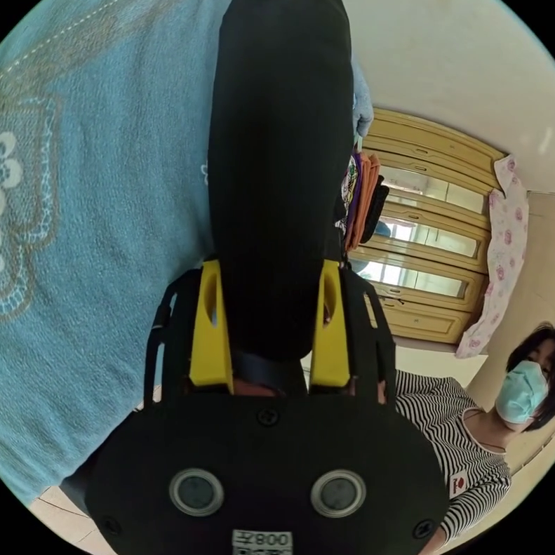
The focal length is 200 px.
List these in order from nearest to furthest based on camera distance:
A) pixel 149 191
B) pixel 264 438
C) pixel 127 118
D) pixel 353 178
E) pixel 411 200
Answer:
pixel 264 438 → pixel 127 118 → pixel 149 191 → pixel 353 178 → pixel 411 200

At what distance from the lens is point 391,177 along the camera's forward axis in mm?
1310

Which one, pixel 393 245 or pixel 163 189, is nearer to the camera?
pixel 163 189

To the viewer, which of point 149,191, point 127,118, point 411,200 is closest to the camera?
point 127,118

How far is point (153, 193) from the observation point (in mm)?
102

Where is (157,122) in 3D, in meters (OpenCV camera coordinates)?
(-0.074, -0.097, 0.085)

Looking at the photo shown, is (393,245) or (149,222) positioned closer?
(149,222)

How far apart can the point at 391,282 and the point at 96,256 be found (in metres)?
1.91

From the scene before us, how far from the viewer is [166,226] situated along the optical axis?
0.387ft

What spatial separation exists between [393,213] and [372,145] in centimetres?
57.0

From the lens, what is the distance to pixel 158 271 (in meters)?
0.12

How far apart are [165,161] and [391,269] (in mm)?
1827

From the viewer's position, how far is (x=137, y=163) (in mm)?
84

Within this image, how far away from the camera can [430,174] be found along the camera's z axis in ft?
3.80

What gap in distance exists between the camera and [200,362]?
0.07 metres

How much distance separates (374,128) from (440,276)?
4.593 ft

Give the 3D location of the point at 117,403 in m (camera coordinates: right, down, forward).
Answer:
(-0.100, 0.082, 0.084)

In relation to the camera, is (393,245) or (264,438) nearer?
(264,438)

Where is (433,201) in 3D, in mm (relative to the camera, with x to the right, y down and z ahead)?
(1291, -597, 1245)

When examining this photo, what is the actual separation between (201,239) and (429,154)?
6.028 feet

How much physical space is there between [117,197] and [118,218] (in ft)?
0.04

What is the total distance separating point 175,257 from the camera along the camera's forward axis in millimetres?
131

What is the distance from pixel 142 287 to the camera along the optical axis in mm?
106
